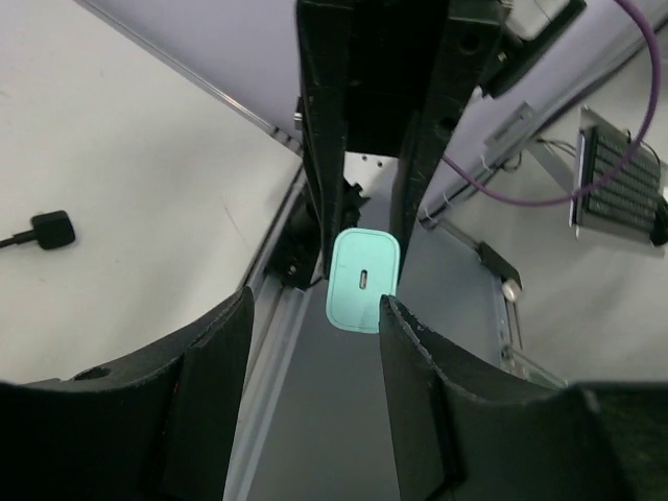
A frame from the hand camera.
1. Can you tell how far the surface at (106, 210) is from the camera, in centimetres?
Maybe 49.4 centimeters.
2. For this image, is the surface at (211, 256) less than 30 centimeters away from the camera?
No
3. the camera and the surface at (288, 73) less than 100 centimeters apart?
Yes
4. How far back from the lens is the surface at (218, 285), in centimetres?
It's about 52.5 centimeters away.
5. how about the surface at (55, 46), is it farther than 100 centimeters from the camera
No
